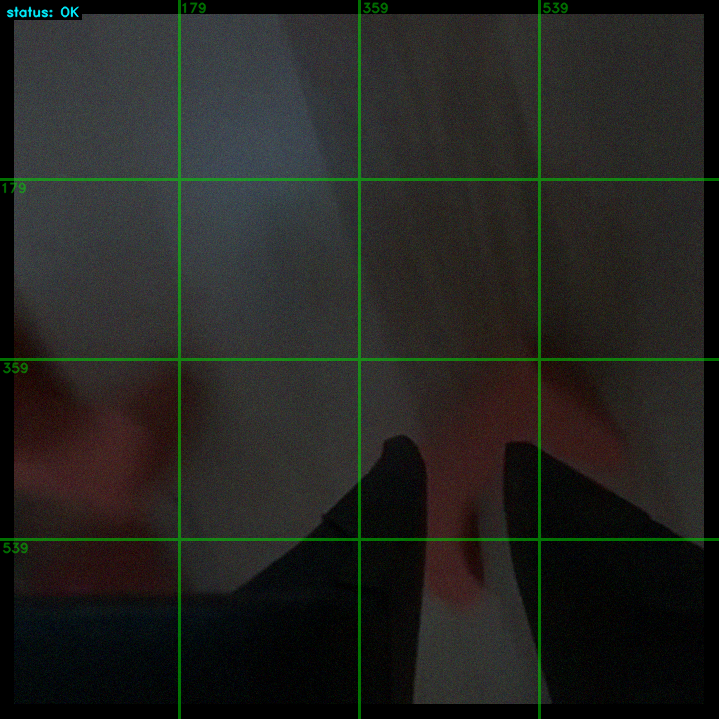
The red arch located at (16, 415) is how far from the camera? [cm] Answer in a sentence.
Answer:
The depth is 15.7cm.
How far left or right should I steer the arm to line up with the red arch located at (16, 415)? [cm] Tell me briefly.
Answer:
Estimate: 10.9cm left.
